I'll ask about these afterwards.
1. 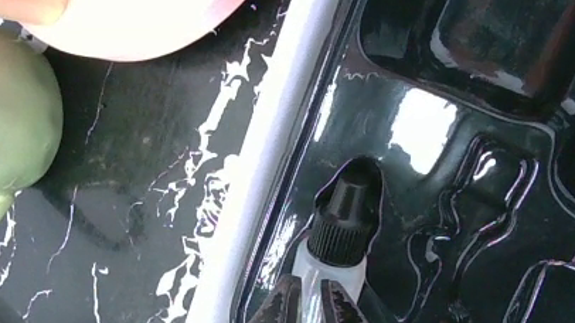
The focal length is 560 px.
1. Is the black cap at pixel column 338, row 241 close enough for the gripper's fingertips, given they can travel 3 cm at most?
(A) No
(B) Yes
B
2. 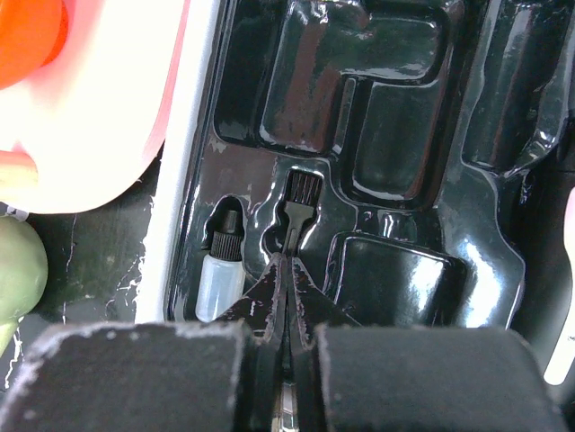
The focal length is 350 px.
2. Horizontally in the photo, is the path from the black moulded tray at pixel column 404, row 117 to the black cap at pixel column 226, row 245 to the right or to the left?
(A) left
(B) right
A
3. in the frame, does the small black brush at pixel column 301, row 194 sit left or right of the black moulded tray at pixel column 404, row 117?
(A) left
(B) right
A
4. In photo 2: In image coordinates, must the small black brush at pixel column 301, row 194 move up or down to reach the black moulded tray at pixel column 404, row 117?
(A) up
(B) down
A
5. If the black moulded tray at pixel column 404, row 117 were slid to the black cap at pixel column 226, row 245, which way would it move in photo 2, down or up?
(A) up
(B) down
B
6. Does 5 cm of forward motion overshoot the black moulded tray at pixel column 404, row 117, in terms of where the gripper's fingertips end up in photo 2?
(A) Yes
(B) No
B
